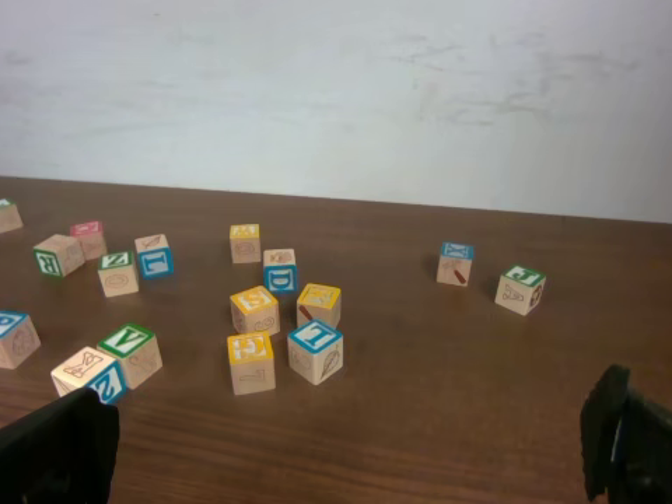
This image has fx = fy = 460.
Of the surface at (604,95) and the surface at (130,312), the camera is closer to the surface at (130,312).
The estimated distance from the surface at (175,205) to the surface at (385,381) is 406 millimeters.
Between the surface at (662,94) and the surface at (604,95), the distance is 61 millimeters.
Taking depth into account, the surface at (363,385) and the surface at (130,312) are 221 millimeters apart.
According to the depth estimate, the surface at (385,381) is 339 millimeters from the camera.
